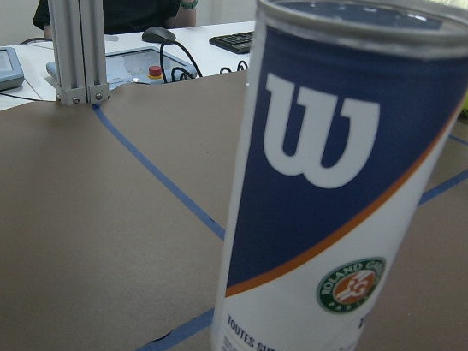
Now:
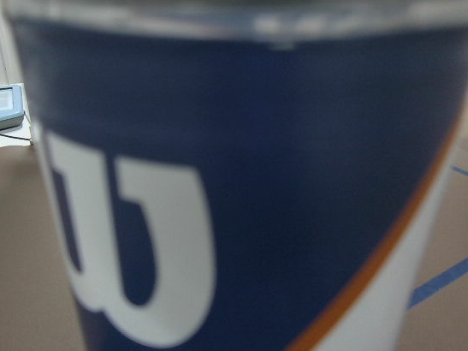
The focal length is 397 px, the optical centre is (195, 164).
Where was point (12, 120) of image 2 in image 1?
[13, 81]
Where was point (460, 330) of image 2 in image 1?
[429, 234]
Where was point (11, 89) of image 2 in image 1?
[6, 51]
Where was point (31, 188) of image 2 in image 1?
[69, 137]
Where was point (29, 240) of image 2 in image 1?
[83, 176]
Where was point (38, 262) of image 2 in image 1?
[97, 192]
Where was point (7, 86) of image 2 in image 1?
[0, 48]
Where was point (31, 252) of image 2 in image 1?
[88, 185]
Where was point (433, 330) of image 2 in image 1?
[409, 234]
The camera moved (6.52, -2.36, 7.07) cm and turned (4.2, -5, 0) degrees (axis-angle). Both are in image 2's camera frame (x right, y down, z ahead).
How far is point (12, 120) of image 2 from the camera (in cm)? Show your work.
Match in image 1: (13, 81)
Lens distortion: small
With the camera's turn undone = (13, 81) rotated by (-4.2, 5, 0) degrees = (55, 113)
Shift in x = 55 - 12 = 43 px
Pixels from centre = 55 - 195 = -140 px
Depth = (focal length * move right - pixels from centre * move ahead) / shift = (397 * 6.52 - (-140) * 7.07) / 43 = (2588.44 - (-989.8)) / 43 = 3578.24 / 43 = 83.2 cm
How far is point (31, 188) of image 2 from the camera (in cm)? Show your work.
Match in image 1: (69, 137)
Lens distortion: small
With the camera's turn undone = (69, 137) rotated by (-4.2, 5, 0) degrees = (106, 166)
Shift in x = 106 - 31 = 75 px
Pixels from centre = 106 - 195 = -89 px
Depth = (focal length * move right - pixels from centre * move ahead) / shift = (397 * 6.52 - (-89) * 7.07) / 75 = (2588.44 - (-629.23)) / 75 = 3217.67 / 75 = 42.9 cm
